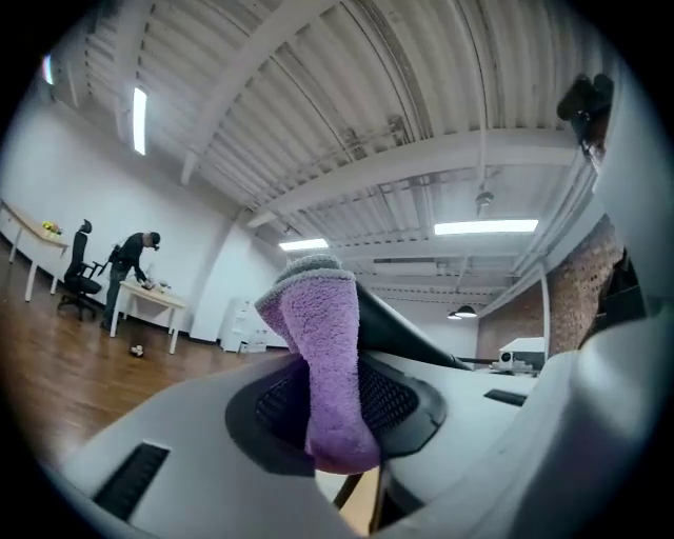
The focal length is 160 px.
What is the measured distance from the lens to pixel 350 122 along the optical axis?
4.180 feet

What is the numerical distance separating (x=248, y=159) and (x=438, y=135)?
7.879ft

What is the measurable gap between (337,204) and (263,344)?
341.5 centimetres

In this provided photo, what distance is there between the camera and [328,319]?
8.5cm

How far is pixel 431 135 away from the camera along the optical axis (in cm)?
115.9

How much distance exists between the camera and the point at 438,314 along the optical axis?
449.8 centimetres

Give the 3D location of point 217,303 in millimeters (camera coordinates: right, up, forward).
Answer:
(-2266, -739, 2614)

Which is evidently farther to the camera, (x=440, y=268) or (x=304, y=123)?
(x=440, y=268)

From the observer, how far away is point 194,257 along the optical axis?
2341 millimetres

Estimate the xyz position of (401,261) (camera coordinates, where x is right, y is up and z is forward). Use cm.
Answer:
(143.2, 8.3, 329.3)

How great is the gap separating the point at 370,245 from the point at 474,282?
2.831 meters

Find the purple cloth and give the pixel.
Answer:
[326, 368]

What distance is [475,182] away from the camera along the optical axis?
141.7cm

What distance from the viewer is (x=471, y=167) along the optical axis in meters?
1.282

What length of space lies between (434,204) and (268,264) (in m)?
3.509

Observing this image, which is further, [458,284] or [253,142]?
[458,284]

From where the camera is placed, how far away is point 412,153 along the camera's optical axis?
1237 millimetres

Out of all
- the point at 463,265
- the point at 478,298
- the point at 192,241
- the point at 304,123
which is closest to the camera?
the point at 304,123
